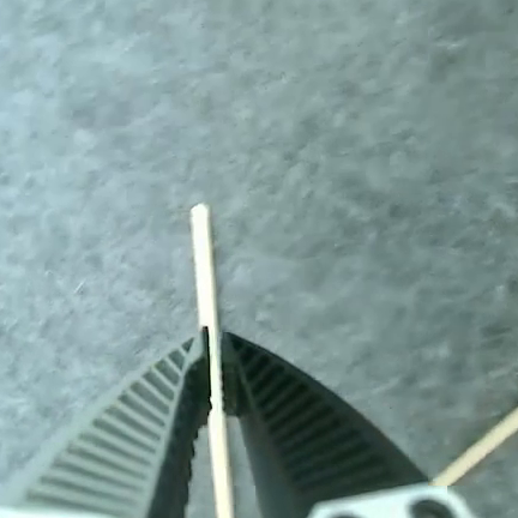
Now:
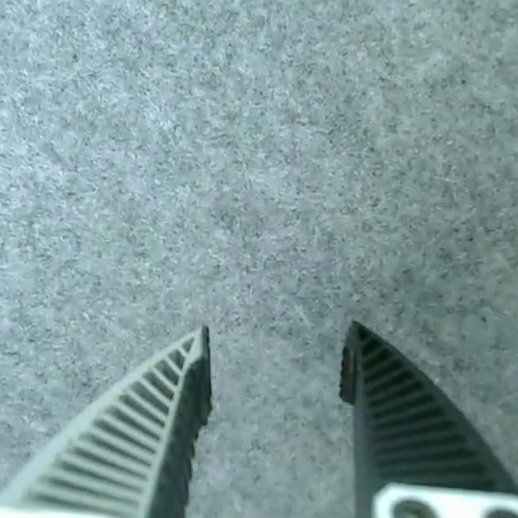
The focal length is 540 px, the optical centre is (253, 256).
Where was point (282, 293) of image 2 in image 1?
[174, 183]
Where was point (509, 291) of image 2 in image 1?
[437, 112]
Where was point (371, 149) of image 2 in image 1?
out of view
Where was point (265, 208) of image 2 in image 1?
[125, 89]
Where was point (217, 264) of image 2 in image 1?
[92, 170]
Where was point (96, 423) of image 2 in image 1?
on the gripper
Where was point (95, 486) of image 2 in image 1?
on the gripper
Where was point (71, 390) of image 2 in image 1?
out of view
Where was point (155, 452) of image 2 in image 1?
on the gripper
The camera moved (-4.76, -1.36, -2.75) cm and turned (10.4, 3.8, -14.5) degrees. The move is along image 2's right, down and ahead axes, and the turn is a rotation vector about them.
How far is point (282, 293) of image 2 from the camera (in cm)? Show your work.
Same point in image 1: (174, 183)
Lens distortion: small
Corrected for the turn = (174, 183) rotated by (-10.4, -3.8, 14.5) degrees = (147, 258)
Shift in x = 147 - 282 = -135 px
Pixels from centre = 147 - 253 = -106 px
Depth = (focal length · move right - pixels from centre · move ahead) / shift = (540 · (-4.76) - (-106) · (-2.75)) / (-135) = (-2570.4 - 291.5) / (-135) = -2861.9 / (-135) = 21.2 cm
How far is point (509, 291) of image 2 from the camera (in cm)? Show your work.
Same point in image 1: (437, 112)
Lens distortion: small
Corrected for the turn = (437, 112) rotated by (-10.4, -3.8, 14.5) degrees = (411, 258)
Shift in x = 411 - 509 = -98 px
Pixels from centre = 411 - 253 = 158 px
Depth = (focal length · move right - pixels from centre · move ahead) / shift = (540 · (-4.76) - 158 · (-2.75)) / (-98) = (-2570.4 - (-434.5)) / (-98) = -2135.9 / (-98) = 21.8 cm
